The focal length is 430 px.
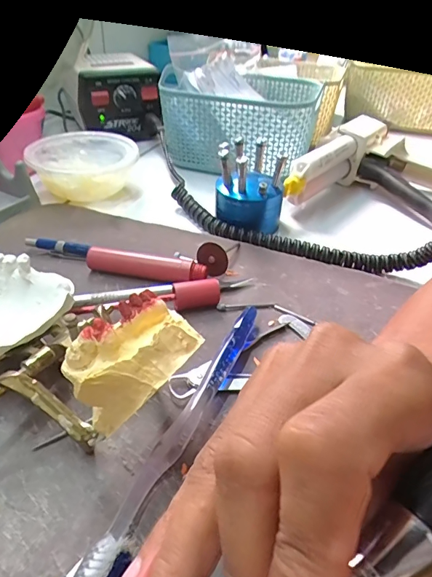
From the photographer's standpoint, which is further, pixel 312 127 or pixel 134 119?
pixel 134 119

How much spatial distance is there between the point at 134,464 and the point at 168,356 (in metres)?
0.072

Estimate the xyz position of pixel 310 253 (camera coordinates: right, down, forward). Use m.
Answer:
(0.074, -0.027, 0.339)

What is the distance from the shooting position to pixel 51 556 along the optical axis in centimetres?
17.0

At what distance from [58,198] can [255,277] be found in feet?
0.703

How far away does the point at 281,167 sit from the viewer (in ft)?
1.155

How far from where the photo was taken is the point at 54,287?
246 millimetres

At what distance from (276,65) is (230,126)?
233 millimetres

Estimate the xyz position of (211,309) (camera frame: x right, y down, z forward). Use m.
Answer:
(-0.003, 0.014, 0.291)

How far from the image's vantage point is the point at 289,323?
0.280m

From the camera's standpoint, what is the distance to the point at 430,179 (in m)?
0.440

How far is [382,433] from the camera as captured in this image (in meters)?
0.098

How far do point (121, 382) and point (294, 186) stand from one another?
27.6 centimetres

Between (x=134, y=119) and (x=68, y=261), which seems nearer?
(x=68, y=261)

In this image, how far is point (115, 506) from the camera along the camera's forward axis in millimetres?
186

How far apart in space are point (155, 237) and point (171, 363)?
22.3 centimetres

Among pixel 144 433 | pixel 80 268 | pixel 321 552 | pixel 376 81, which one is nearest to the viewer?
pixel 321 552

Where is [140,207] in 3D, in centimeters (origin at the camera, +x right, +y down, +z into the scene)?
(-7.4, -7.8, 42.2)

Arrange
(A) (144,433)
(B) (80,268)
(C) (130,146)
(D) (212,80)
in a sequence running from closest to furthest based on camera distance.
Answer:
1. (A) (144,433)
2. (B) (80,268)
3. (C) (130,146)
4. (D) (212,80)

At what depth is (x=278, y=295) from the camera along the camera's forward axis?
309 mm

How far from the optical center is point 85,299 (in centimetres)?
28.7
